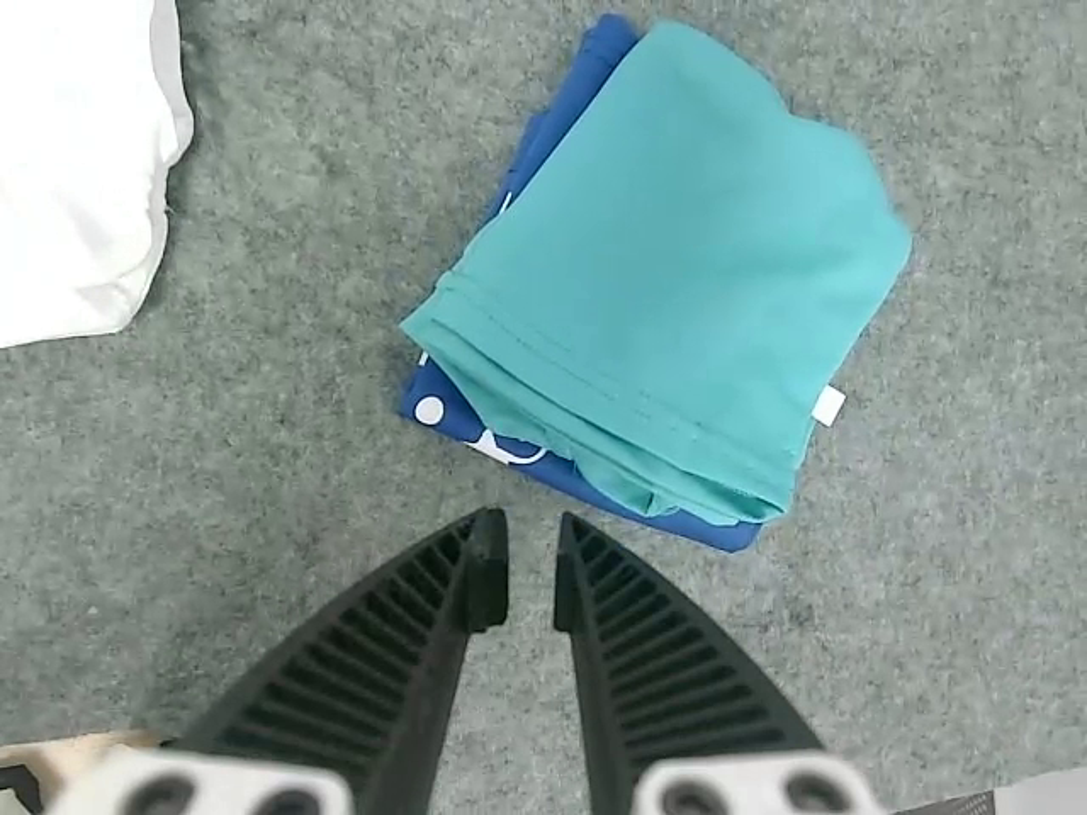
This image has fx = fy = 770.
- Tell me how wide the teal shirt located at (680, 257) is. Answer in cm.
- 14.2 centimetres
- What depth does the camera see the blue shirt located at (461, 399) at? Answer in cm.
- 27.4 centimetres
